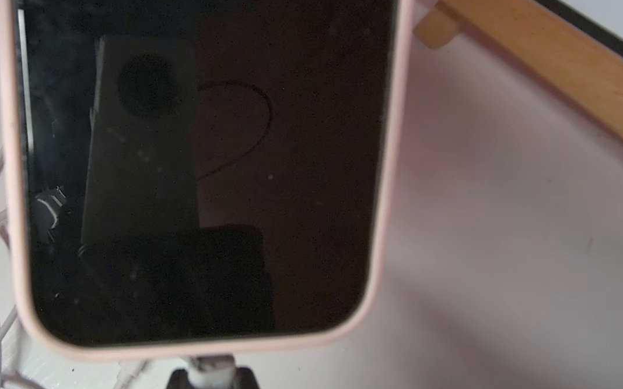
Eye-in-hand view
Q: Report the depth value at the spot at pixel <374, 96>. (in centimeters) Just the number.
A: 8.2
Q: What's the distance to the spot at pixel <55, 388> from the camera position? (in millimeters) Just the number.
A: 175
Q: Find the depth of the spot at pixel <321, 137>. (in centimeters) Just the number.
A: 8.0
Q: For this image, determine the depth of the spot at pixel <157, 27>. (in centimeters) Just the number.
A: 6.5
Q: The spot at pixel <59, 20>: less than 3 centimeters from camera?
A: no
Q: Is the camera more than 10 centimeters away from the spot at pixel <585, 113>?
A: yes
